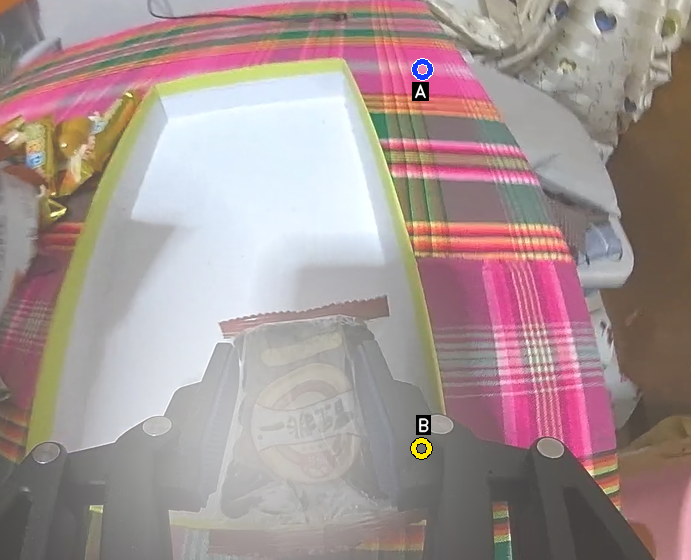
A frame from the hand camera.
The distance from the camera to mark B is 7.9 cm.
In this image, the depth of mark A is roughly 31.4 cm.
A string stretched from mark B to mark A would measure 33.6 cm.
